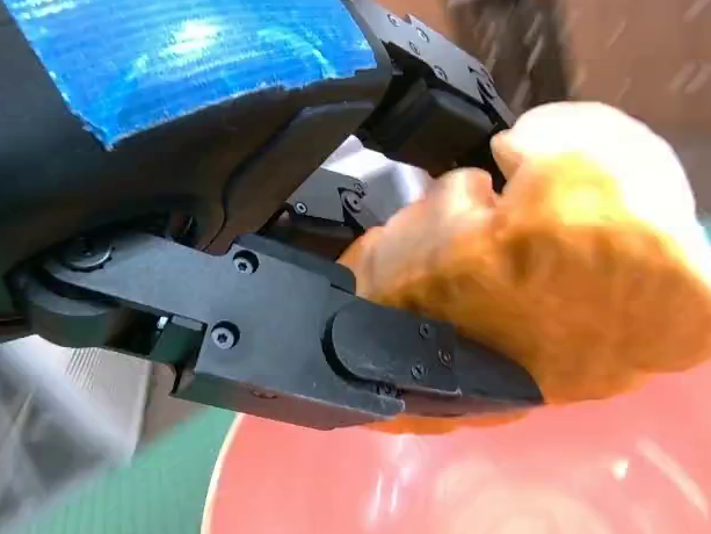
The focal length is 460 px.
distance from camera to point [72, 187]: 2.1 inches.
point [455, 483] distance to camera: 8.8 inches.
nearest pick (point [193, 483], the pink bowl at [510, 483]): The pink bowl at [510, 483].
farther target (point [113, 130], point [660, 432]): Point [660, 432].
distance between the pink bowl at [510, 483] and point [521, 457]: 0.6 inches.
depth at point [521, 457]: 8.8 inches.
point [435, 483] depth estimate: 8.9 inches.
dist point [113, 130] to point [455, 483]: 8.8 inches.
